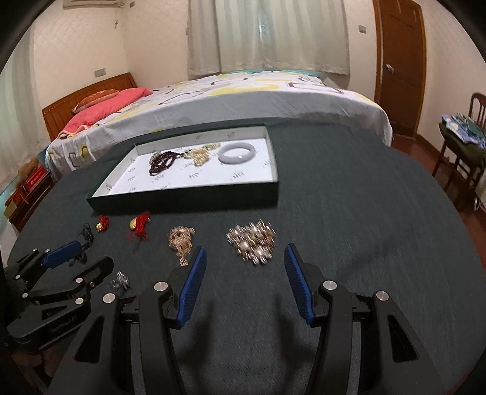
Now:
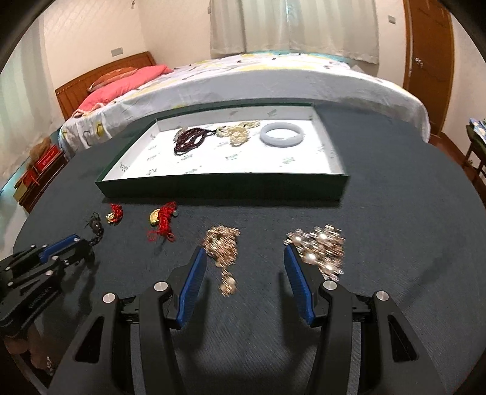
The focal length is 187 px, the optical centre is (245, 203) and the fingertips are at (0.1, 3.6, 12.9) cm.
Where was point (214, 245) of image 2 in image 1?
[175, 241]
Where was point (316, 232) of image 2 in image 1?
[250, 227]
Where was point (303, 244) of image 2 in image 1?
[240, 236]
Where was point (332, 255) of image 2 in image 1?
[263, 243]
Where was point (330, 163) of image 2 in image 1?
[272, 173]
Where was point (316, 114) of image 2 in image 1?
[267, 132]
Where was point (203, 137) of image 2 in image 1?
[172, 159]
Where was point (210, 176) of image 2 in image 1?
[176, 190]
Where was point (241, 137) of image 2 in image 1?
[203, 158]
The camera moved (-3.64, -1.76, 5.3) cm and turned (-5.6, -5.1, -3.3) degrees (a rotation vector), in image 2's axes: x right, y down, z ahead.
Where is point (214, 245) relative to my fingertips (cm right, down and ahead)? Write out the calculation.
In image 1: (175, 241)
Lens distortion: small
Without the rotation = (175, 241) rotated by (5.6, 5.1, 3.3) degrees = (193, 218)
Disparity in y = 218 - 245 = -27 px
Pixels from centre = 218 - 203 = 15 px
Depth = (focal length · move down - pixels from centre · move ahead) / disparity = (187 · (-1.76) - 15 · 5.3) / (-27) = (-329.12 - 79.5) / (-27) = -408.62 / (-27) = 15.1 cm
Right of the camera = (x - centre x) · depth / focal length = (214 - 245) · 15.1 / 187 = -2.5 cm
Down from the camera = (y - centre y) · depth / focal length = (245 - 203) · 15.1 / 187 = 3.4 cm
Offset = (right, down, depth) - fingertips = (-2.5, 3.4, 15.1) - (0.1, 3.6, 12.9) = (-2.6, -0.2, 2.2) cm
Between the fingers? no
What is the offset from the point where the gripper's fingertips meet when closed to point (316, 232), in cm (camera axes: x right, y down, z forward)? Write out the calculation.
In image 1: (250, 227)
Lens distortion: too large to triangulate
Estimated depth ≈ 14.6 cm
Right of the camera ≈ 5.9 cm
Down from the camera ≈ 2.4 cm
Offset = (right, down, depth) - fingertips = (5.9, 2.4, 14.6) - (0.1, 3.6, 12.9) = (5.8, -1.2, 1.7) cm
Between the fingers? no
